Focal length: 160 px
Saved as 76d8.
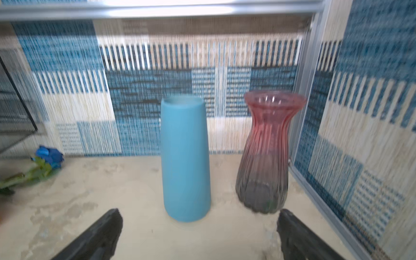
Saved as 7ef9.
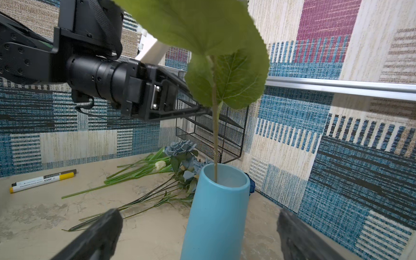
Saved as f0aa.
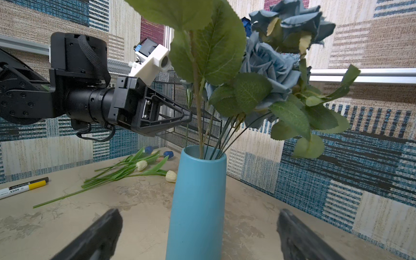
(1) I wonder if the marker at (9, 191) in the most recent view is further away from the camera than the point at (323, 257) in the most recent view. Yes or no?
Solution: Yes.
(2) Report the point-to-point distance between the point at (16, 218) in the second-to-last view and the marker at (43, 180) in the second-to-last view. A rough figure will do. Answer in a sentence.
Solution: The vector from the point at (16, 218) in the second-to-last view to the marker at (43, 180) in the second-to-last view has a length of 13 cm.
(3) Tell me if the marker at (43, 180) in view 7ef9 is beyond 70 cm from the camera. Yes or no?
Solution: No.
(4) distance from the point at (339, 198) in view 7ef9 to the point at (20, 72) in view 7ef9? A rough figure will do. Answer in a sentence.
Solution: The direct distance between the point at (339, 198) in view 7ef9 and the point at (20, 72) in view 7ef9 works out to 71 cm.
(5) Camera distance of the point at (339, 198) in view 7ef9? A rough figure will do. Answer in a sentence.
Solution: The camera sees the point at (339, 198) in view 7ef9 at a depth of 48 cm.
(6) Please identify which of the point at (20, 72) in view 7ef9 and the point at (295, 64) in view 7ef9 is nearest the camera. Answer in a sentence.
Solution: Between the point at (20, 72) in view 7ef9 and the point at (295, 64) in view 7ef9, the one that comes first in depth is the point at (20, 72) in view 7ef9.
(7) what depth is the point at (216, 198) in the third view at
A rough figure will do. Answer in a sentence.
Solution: From the lens, the point at (216, 198) in the third view is about 23 cm away.
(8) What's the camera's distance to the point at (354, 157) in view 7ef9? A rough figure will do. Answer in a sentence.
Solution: The estimated depth of the point at (354, 157) in view 7ef9 from the camera is 46 cm.
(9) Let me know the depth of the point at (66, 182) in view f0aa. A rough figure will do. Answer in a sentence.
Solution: The camera is separated from the point at (66, 182) in view f0aa by 49 cm.
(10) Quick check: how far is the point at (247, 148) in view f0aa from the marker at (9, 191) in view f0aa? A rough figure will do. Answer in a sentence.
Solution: The point at (247, 148) in view f0aa and the marker at (9, 191) in view f0aa are 74 cm apart.
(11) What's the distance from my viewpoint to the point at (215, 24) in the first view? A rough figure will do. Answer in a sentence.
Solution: The estimated depth of the point at (215, 24) in the first view from the camera is 42 cm.
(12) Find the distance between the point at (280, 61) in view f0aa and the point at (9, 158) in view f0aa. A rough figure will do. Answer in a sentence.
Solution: Between the point at (280, 61) in view f0aa and the point at (9, 158) in view f0aa, the distance is 82 cm.
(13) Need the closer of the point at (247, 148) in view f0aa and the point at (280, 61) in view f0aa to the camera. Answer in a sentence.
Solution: In the depth comparison of the point at (247, 148) in view f0aa and the point at (280, 61) in view f0aa, the closer one is the point at (280, 61) in view f0aa.
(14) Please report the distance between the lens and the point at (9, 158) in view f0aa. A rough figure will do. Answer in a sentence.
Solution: In camera coordinates, the point at (9, 158) in view f0aa has a depth of 50 cm.
